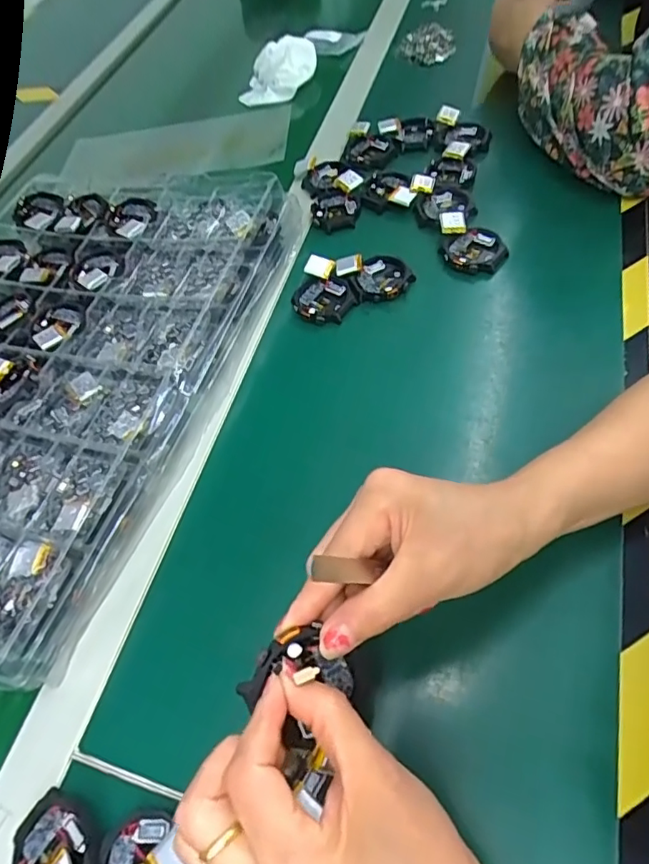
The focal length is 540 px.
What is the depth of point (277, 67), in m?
0.648
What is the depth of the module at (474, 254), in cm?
46.4
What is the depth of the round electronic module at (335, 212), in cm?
52.5
